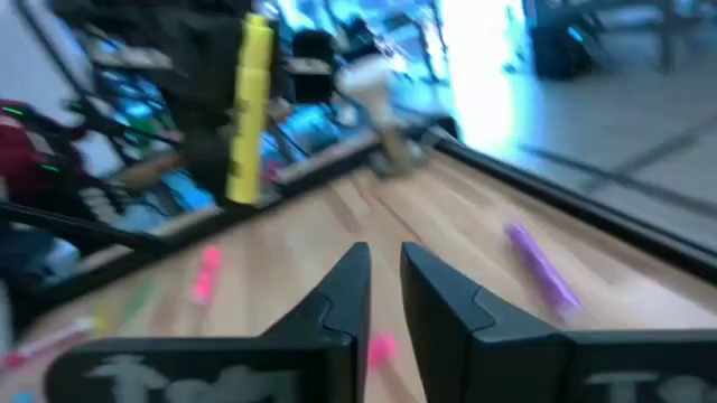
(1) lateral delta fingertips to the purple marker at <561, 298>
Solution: right by 14.4 cm
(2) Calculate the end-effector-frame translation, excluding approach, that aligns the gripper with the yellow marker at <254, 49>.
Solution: left by 7.0 cm, up by 6.2 cm
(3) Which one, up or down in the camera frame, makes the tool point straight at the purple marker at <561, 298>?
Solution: down
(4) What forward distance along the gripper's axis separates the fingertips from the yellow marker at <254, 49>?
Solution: approximately 13.1 cm
